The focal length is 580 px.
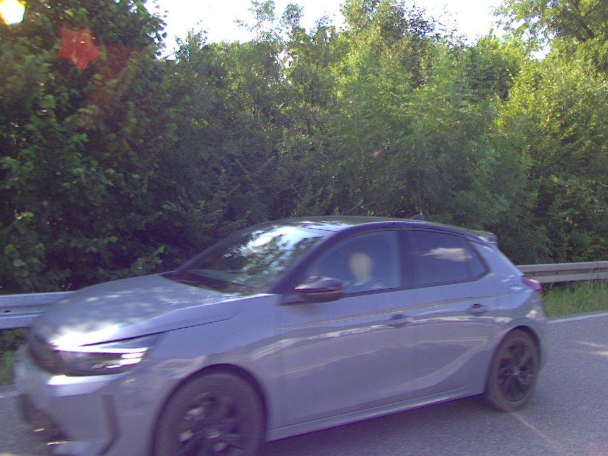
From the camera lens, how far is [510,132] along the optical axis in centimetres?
1293

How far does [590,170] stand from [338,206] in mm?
7315

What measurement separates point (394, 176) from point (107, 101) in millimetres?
5697

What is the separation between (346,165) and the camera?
9.00 metres

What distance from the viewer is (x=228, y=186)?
8696 mm

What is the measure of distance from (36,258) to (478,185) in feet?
24.4

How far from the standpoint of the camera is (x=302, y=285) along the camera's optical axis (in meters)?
3.77

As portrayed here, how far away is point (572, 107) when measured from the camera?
43.4ft

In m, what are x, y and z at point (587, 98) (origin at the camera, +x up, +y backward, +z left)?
(2.94, -13.81, -6.65)

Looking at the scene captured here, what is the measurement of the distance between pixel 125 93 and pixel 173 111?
815 mm

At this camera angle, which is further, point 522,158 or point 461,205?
point 522,158

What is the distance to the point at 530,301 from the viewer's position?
4.63 meters

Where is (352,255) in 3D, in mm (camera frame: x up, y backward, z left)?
(-220, -5003, -414)

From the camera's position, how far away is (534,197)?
41.8ft

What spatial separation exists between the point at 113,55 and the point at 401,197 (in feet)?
17.0

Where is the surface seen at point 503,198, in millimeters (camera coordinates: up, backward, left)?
(513, -10432, -3540)

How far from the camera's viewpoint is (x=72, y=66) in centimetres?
632

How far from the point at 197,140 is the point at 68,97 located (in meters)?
2.85

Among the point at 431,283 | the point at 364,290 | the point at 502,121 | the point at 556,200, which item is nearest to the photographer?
the point at 364,290

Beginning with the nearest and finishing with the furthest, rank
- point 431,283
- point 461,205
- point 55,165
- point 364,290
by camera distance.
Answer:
point 364,290 → point 431,283 → point 55,165 → point 461,205

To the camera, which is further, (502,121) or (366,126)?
(502,121)

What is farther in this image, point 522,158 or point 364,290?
point 522,158

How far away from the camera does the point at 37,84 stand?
627 cm
